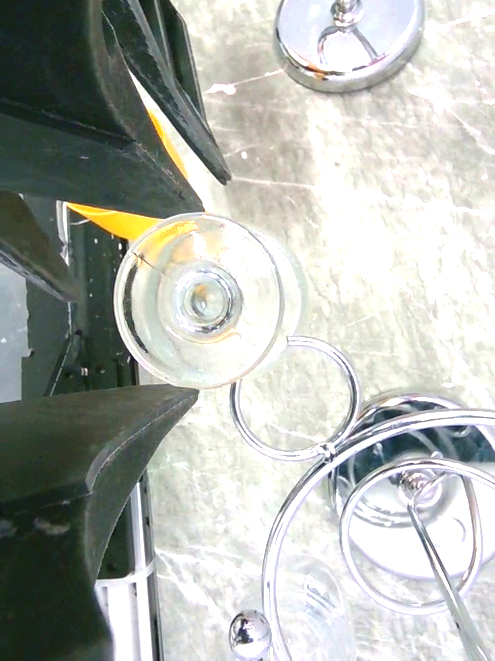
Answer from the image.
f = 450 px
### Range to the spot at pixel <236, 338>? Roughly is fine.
141 mm

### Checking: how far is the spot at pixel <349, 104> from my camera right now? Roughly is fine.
432 mm

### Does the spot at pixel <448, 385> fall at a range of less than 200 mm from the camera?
no

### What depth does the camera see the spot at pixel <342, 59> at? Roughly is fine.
422 mm

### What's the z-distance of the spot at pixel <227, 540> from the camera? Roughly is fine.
401 mm

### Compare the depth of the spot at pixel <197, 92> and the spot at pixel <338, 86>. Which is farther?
the spot at pixel <338, 86>

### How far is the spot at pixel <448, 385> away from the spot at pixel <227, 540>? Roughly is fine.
235 mm

